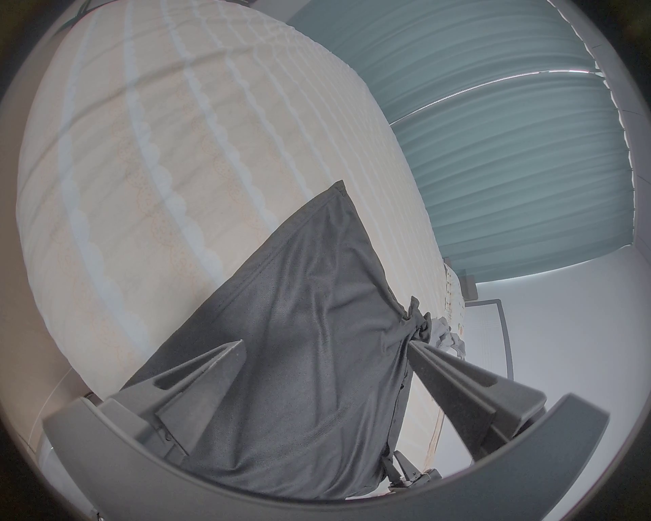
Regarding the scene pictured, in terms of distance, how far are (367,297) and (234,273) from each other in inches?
8.44

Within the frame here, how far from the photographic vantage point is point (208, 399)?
5.8 cm

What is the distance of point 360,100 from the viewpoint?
586mm

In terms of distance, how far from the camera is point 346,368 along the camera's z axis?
0.22m

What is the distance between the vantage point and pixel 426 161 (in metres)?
1.21

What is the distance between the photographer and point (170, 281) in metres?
0.10

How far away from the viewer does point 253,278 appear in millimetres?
148

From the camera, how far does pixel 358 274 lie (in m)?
0.27

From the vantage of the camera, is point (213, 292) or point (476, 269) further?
point (476, 269)

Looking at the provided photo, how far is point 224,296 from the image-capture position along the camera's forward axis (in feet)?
0.41

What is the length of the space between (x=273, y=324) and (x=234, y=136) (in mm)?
203

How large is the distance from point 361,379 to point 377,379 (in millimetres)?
58

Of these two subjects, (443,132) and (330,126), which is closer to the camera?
(330,126)

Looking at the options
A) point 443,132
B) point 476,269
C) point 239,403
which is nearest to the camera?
point 239,403

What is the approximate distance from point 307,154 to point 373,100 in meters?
1.06

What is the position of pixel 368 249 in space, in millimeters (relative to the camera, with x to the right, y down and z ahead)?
(74, -18, 295)

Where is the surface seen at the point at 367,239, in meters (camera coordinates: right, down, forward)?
(0.075, -0.036, 0.304)

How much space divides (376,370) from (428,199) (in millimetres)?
1543

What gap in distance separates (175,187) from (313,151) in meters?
0.21

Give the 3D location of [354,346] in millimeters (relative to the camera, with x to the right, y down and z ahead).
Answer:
(44, 127, 242)

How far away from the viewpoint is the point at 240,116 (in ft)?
0.54

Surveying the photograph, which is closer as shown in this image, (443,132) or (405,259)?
(405,259)

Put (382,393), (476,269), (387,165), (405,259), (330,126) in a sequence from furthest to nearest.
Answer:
(476,269), (387,165), (405,259), (330,126), (382,393)
